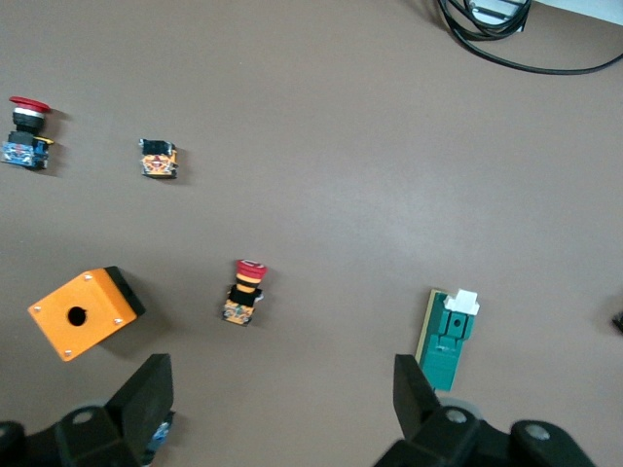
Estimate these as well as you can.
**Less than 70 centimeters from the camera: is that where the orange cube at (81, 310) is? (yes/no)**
Yes.

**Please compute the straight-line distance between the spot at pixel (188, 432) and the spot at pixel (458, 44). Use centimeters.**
60.7 centimeters.

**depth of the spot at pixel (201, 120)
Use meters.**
0.468 meters.

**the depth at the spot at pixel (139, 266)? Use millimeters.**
469 millimeters.

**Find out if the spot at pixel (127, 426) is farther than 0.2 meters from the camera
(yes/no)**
No.

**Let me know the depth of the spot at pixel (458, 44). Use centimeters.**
48.1 centimeters.

